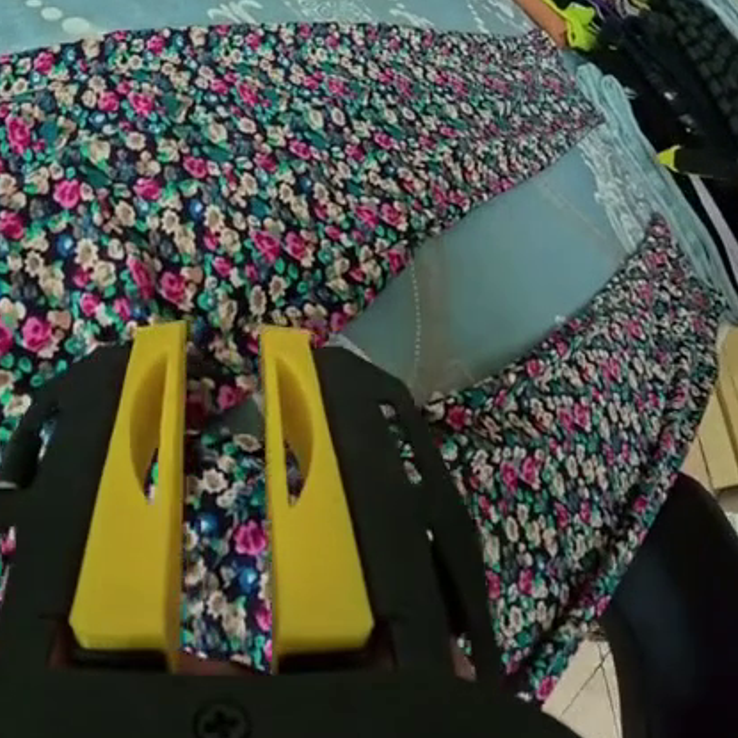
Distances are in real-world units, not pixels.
> Estimate the distance that separates the spot at 610,539 and the spot at 552,196. Roughly is fine.
around 365 millimeters
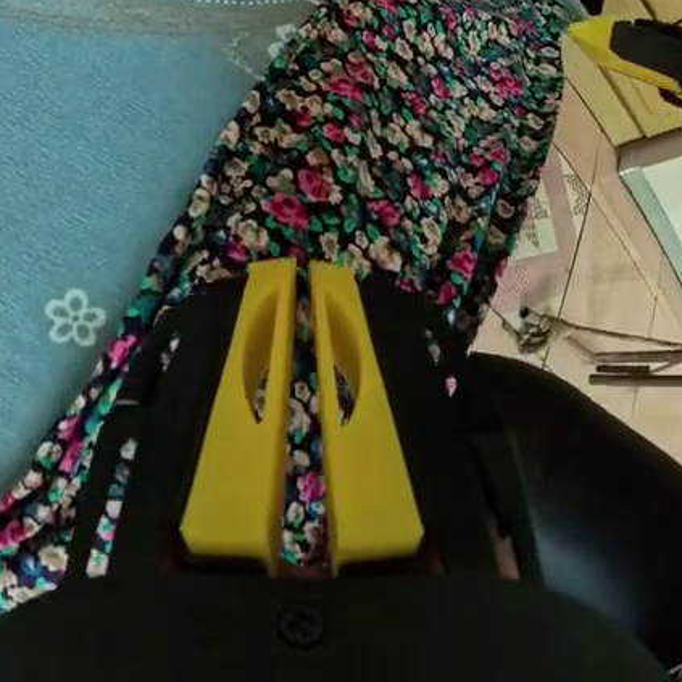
> Estimate the distance that separates the spot at 534,434 and the spot at 191,402. Roughly is fine.
around 247 millimeters
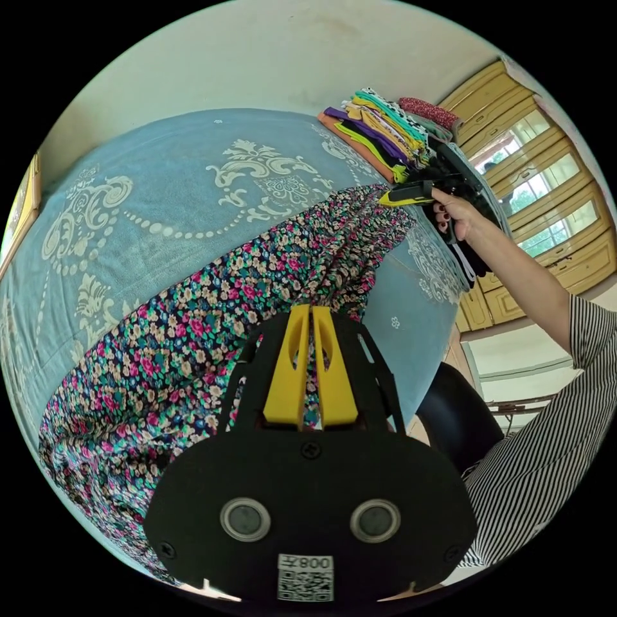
> Estimate the distance that separates the spot at 211,247 and the spot at 429,321. Roughly is fine.
around 479 millimeters
